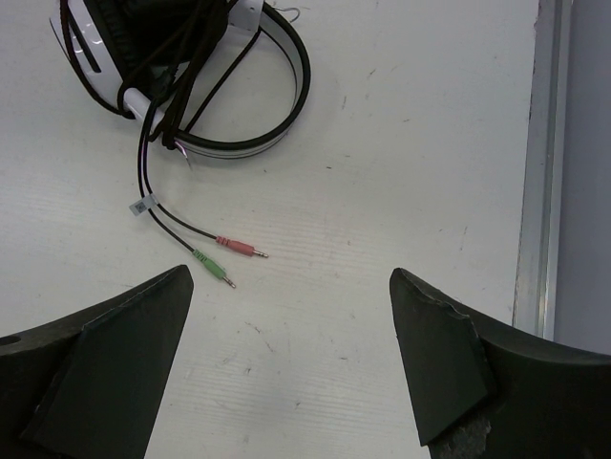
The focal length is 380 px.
Horizontal alignment with the pink plug at (237, 248) requires moving which way, left or right? Answer in a sentence. -> Relative to the gripper, the pink plug at (237, 248) is on the left.
is the green plug at (210, 265) left of the jaws
(Y/N) -> Y.
Forward gap along the gripper's axis between gripper tips and the green plug at (210, 265)? A rough figure will do. Answer in a sentence. -> The green plug at (210, 265) lies ahead of the gripper tips, along the gripper axis, by 11 cm.
